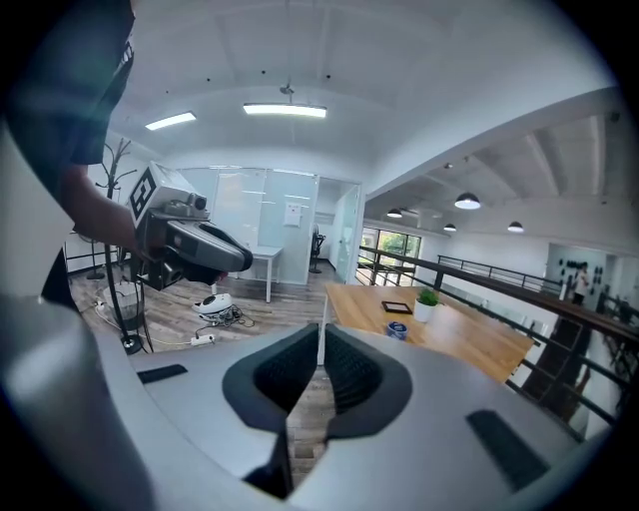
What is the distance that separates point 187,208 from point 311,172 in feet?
10.333

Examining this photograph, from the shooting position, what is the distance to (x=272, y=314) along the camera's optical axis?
1912mm

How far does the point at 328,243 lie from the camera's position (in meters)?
5.287

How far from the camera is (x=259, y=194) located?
112.73 inches

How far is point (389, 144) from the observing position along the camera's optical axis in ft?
7.279

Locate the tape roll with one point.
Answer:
[395, 330]

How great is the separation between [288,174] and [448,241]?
6.931 metres

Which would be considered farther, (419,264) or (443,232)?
(443,232)

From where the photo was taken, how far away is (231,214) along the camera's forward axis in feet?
9.297

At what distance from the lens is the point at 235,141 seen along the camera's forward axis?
2.551 m

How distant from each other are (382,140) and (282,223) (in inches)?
104.25

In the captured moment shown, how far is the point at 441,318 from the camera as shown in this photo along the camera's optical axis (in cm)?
66.1

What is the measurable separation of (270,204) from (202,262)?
10.227 ft

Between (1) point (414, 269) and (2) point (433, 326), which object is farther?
(1) point (414, 269)

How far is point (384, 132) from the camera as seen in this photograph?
7.665ft

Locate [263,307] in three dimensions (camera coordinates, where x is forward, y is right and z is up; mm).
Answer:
(2041, -853, -803)

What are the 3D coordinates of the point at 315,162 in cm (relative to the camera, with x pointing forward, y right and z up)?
(284.3, -14.1, 187.0)

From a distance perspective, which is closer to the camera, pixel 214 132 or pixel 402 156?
pixel 402 156
